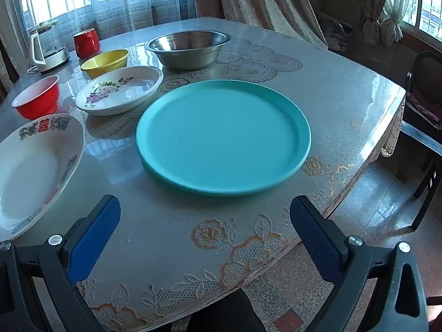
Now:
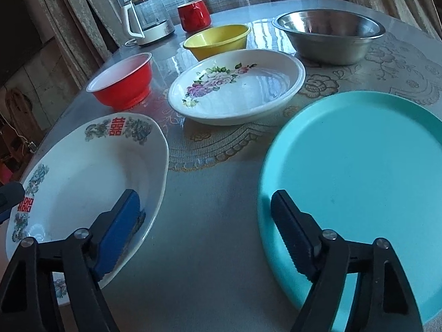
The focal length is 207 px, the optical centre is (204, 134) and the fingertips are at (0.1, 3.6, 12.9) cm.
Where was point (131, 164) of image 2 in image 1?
[58, 148]
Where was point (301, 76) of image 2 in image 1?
[159, 80]
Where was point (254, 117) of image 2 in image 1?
[130, 105]
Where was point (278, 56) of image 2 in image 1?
[147, 70]
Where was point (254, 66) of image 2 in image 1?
[131, 78]
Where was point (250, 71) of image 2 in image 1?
[129, 82]
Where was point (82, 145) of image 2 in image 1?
[18, 143]
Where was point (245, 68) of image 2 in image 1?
[125, 81]
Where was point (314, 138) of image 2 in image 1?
[166, 112]
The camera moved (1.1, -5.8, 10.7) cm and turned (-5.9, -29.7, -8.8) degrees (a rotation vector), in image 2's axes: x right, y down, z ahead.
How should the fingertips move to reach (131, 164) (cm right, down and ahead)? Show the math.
Same point in image 1: (58, 148)
Lens distortion: too large to triangulate
Depth by eye: about 17.5 cm
Right of the camera: about -6.5 cm
Down from the camera: about 2.7 cm
Offset = (right, down, depth) - fingertips = (-6.5, 2.7, 17.5) - (0.1, 3.6, 12.9) = (-6.6, -0.9, 4.6) cm
If I closed now, would that point be between the fingertips? no
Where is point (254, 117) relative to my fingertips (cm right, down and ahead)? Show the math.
Same point in image 1: (130, 105)
Lens distortion: small
Without the rotation = (130, 105) rotated by (5.9, 29.7, 8.8) degrees = (247, 81)
Shift in y = 81 - 117 = -36 px
Pixels from centre = 81 - 134 = -53 px
Depth = (focal length * move down - pixels from centre * move ahead) / shift = (207 * (-5.8) - (-53) * 10.7) / (-36) = (-1200.6 - (-567.1)) / (-36) = -633.5 / (-36) = 17.6 cm
Right of the camera = (x - centre x) * depth / focal length = (254 - 204) * 17.6 / 207 = 4.3 cm
Down from the camera = (y - centre y) * depth / focal length = (117 - 134) * 17.6 / 207 = -1.4 cm
Offset = (right, down, depth) - fingertips = (4.3, -1.4, 17.6) - (0.1, 3.6, 12.9) = (4.2, -5.0, 4.7) cm
If I closed now, would that point be between the fingertips? no
